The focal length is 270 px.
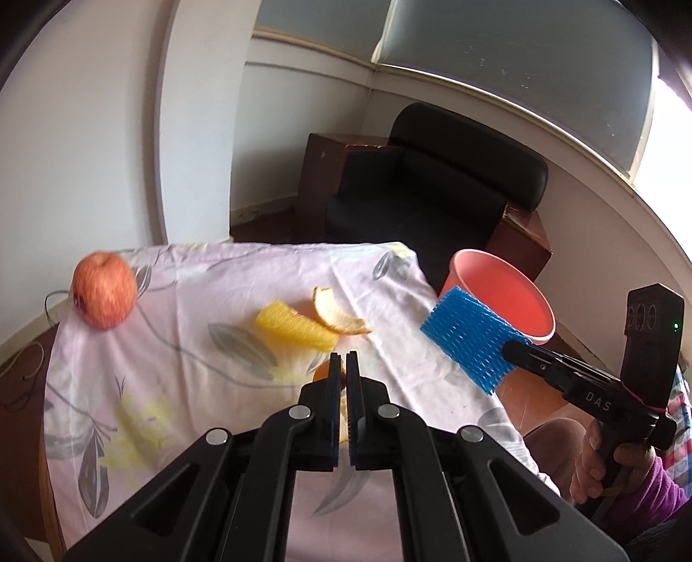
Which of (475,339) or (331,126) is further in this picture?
(331,126)

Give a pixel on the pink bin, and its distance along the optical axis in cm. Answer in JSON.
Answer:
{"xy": [506, 294], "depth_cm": 48.0}

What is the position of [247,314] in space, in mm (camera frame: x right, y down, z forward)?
(-107, 23, 282)

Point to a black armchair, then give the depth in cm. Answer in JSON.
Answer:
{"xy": [433, 190], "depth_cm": 108.9}

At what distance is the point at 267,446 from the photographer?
6.2cm

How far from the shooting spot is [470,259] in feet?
1.525

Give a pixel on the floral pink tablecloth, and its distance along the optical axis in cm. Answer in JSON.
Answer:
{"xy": [195, 346], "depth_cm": 23.3}

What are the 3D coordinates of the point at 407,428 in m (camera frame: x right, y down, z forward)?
(0.019, 0.040, 0.070)

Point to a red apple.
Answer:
(104, 296)

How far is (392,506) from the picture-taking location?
0.166 meters

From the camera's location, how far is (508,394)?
85.3 cm

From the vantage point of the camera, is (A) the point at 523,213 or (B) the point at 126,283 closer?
(B) the point at 126,283

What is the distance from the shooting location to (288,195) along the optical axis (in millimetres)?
1459

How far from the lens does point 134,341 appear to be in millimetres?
212

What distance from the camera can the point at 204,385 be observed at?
20.8cm

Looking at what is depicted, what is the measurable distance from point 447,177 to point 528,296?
2.671 ft

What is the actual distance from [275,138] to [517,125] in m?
1.221

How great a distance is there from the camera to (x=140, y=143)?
571mm

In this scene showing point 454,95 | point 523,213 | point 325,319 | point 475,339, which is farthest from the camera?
point 454,95

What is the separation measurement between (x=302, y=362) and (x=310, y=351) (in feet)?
0.055

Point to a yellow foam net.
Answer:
(296, 326)

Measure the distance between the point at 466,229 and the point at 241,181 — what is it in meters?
1.058
